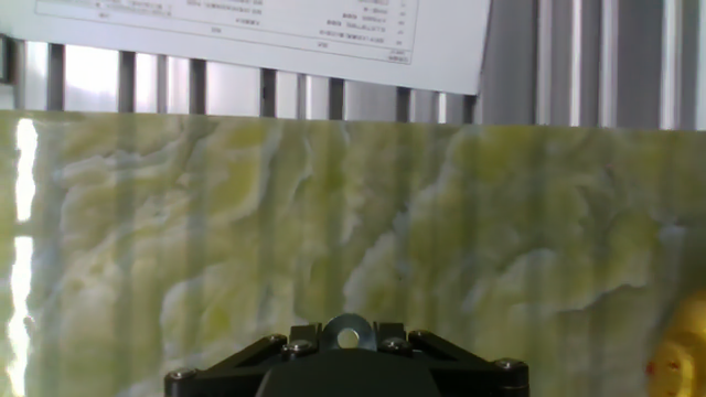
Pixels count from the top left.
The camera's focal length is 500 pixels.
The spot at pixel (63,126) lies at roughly 27.9 centimeters from the camera.
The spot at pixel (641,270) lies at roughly 29.9 centimeters from the camera.
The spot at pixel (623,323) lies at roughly 29.9 centimeters from the camera.
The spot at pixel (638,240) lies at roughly 29.9 centimeters from the camera.
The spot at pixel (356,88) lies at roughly 28.9 centimeters from the camera.
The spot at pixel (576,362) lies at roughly 29.8 centimeters from the camera.
